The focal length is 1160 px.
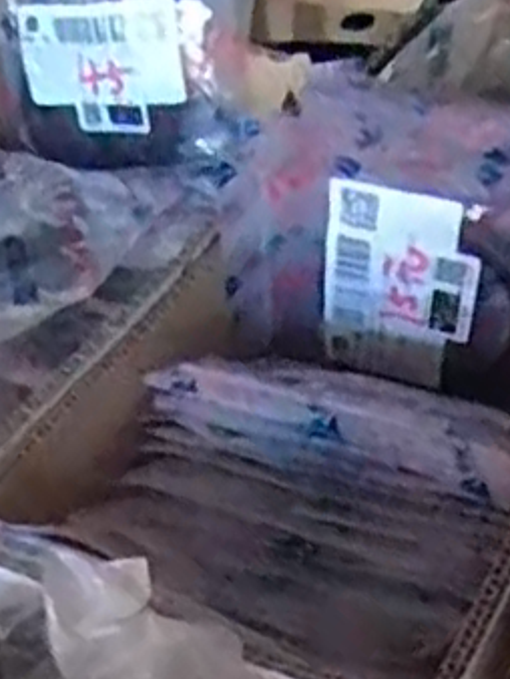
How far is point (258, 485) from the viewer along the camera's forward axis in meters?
0.390

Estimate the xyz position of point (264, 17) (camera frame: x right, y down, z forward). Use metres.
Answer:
(0.006, -0.250, 0.940)

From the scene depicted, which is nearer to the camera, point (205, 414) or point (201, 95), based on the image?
point (205, 414)

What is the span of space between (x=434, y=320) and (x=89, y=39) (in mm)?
242

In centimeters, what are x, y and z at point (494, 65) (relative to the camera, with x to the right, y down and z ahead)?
(11.3, -12.8, 57.1)

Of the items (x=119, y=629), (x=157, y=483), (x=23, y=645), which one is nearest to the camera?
(x=119, y=629)

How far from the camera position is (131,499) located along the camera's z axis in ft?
1.249

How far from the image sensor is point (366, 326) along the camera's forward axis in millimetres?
467

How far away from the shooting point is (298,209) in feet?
1.457

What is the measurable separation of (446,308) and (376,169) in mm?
61

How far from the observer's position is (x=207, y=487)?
39.6 cm

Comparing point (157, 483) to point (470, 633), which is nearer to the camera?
point (470, 633)

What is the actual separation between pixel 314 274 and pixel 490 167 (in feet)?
0.264

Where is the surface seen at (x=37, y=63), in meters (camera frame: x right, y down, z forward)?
(-0.110, -0.138, 0.600)

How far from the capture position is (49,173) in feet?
1.834

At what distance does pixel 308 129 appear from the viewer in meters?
0.435

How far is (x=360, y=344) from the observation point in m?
0.473

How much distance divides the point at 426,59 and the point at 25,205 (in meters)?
0.210

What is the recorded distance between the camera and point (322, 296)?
465 millimetres

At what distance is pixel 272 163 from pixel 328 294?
59 mm

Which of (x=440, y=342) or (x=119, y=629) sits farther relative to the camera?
(x=440, y=342)

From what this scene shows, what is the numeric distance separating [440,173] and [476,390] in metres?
0.091

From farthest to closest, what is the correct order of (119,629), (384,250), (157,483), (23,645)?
1. (384,250)
2. (157,483)
3. (23,645)
4. (119,629)
